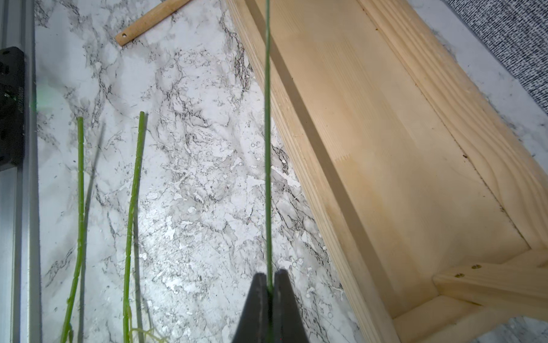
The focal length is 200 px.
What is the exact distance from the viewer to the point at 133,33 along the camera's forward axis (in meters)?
0.327

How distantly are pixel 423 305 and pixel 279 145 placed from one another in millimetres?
234

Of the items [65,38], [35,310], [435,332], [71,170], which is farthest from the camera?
[65,38]

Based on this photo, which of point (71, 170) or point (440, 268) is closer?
point (440, 268)

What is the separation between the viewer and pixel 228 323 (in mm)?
216

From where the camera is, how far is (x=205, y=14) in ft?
1.161

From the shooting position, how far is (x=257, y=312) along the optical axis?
0.071m

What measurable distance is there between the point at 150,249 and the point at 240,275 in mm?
111

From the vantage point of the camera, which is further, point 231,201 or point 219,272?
point 231,201

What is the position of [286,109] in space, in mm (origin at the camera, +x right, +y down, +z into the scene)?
(14, -70, 245)

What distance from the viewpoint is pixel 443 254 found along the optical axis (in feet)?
0.802

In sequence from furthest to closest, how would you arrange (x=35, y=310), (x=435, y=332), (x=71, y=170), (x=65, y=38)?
(x=65, y=38), (x=71, y=170), (x=35, y=310), (x=435, y=332)

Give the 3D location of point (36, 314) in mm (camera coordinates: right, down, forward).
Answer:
(-257, 144, 211)

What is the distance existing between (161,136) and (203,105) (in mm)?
72

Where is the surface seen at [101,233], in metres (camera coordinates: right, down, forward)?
(-0.209, 0.070, 0.239)

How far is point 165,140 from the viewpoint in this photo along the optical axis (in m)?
0.280

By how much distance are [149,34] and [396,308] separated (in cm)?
50.8

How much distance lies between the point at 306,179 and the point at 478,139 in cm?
21.7

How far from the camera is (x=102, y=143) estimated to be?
0.276 metres

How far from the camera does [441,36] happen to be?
1.205ft

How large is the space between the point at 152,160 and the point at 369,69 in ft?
1.153

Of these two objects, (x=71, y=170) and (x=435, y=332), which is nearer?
(x=435, y=332)

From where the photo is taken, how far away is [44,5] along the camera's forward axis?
1.162 feet
